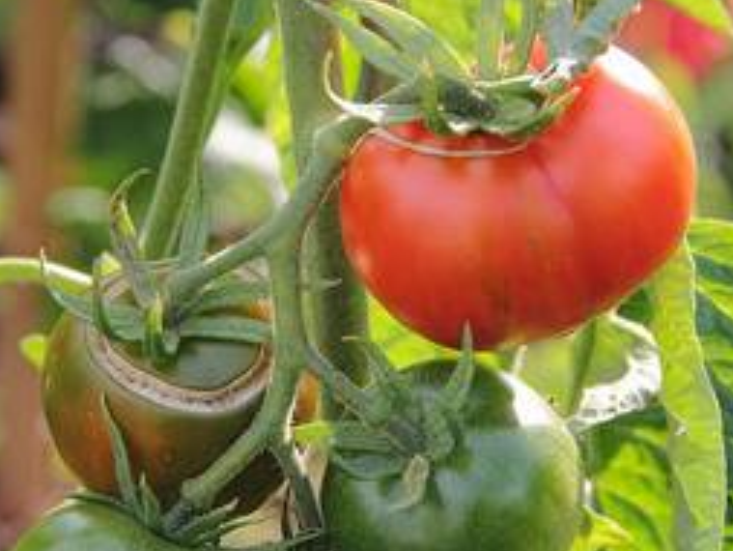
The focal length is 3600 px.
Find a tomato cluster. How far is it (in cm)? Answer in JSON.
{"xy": [389, 479], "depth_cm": 72.2}
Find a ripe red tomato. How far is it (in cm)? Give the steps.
Pixel: (522, 213)
Edges: (357, 268), (693, 155)
Size in pixels = sqrt((693 - 357)**2 + (268 - 155)**2) = 354 px
True size ~ 6.9 cm
Distance = focal length * true size / size in pixels = 3600 * 6.9 / 354 = 70.2 cm
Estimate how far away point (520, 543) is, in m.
0.721
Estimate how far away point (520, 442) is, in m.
0.725
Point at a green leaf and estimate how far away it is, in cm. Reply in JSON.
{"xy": [690, 453], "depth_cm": 75.0}
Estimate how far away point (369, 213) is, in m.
0.705
